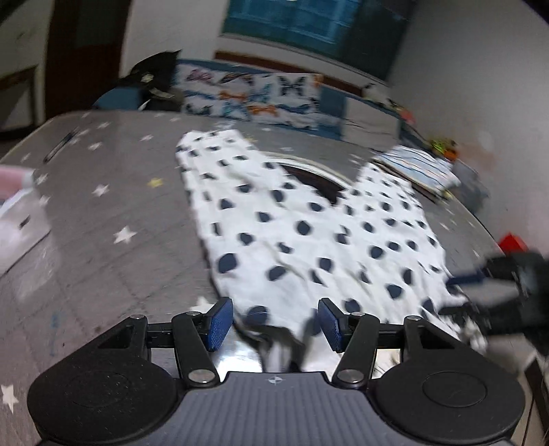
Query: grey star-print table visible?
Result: yes
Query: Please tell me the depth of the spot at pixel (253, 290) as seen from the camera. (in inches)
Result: 8.0 inches
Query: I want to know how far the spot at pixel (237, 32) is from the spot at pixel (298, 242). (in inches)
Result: 108.9 inches
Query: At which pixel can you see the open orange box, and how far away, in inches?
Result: not in this picture
